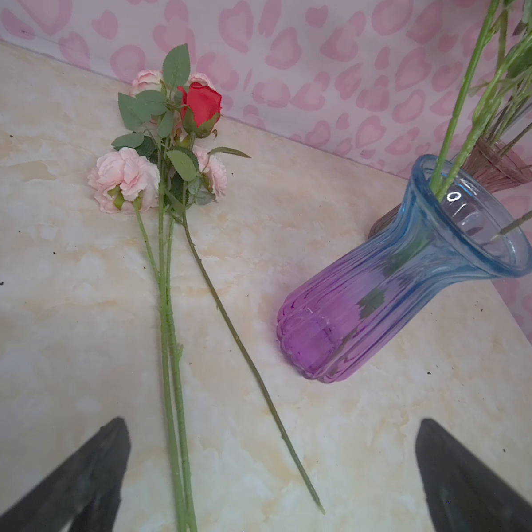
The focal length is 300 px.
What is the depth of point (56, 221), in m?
0.304
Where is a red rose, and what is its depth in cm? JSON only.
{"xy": [202, 98], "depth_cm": 37.2}
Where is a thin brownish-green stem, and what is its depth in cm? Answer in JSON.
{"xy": [255, 372], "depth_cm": 30.8}
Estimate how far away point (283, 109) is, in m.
0.599
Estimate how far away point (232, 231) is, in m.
0.404
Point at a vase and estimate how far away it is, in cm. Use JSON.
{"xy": [441, 246], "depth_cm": 18.4}
